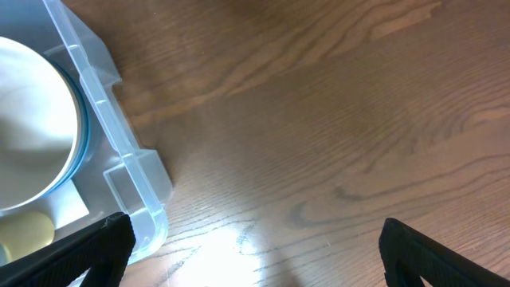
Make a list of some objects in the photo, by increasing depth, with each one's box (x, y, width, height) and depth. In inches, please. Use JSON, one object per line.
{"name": "blue bowl", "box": [45, 57, 46, 138], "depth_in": 10.5}
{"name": "beige cup", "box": [0, 212, 54, 51], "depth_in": 11.5}
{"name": "white bowl", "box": [0, 37, 82, 173], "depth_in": 12.1}

